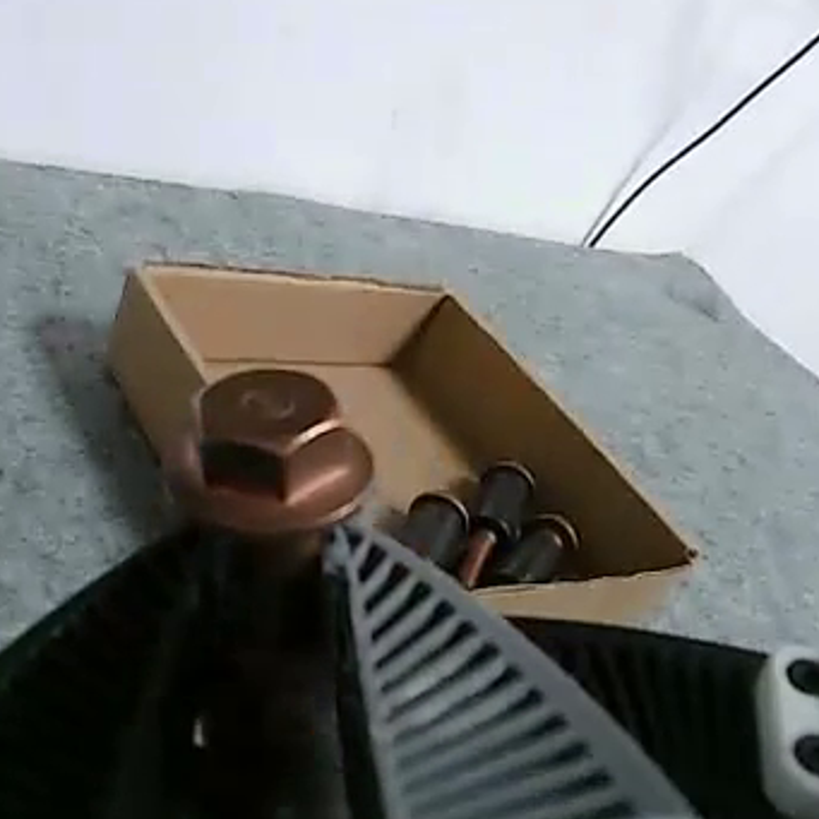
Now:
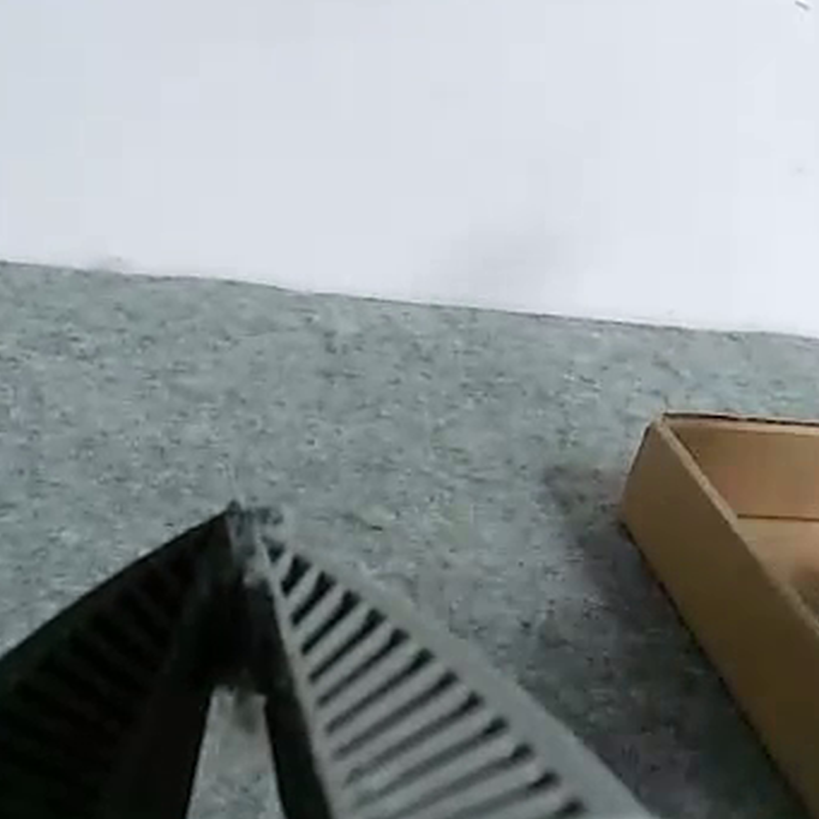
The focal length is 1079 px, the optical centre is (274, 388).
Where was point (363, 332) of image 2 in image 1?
out of view
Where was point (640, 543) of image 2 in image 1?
[123, 389]
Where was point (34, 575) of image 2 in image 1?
out of view
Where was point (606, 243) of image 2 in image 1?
[110, 95]
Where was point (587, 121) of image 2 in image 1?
out of view
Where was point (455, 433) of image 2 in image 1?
out of view
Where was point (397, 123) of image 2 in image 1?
out of view
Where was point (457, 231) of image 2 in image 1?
out of view
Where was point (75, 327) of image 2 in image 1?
out of view
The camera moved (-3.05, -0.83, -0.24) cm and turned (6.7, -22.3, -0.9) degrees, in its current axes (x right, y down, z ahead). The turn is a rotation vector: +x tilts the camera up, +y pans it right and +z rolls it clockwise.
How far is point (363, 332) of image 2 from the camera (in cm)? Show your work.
Same point in image 1: out of view, so can't triangulate
Depth ~ 46.6 cm
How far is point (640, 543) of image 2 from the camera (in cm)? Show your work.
Same point in image 1: (123, 389)
Lens distortion: small
Corrected for the turn = (123, 389) rotated by (-6.7, 22.3, 0.9) degrees = (550, 520)
Shift in x = 550 - 640 = -90 px
Pixels from centre = 550 - 274 = 276 px
Depth = (focal length * move right - pixels from centre * move ahead) / shift = (1079 * (-3.05) - 276 * (-0.24)) / (-90) = (-3290.95 - (-66.24)) / (-90) = -3224.71 / (-90) = 35.8 cm
